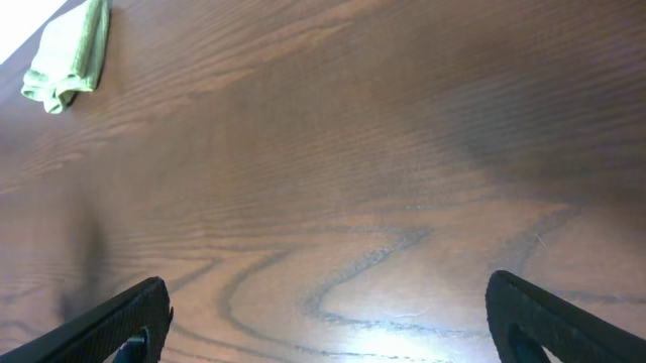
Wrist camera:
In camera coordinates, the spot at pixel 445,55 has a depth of 9.1 in.
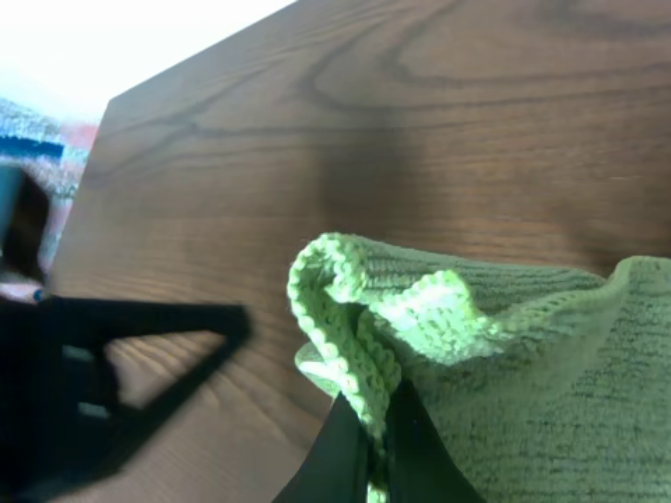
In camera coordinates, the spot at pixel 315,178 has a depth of 12.6 in.
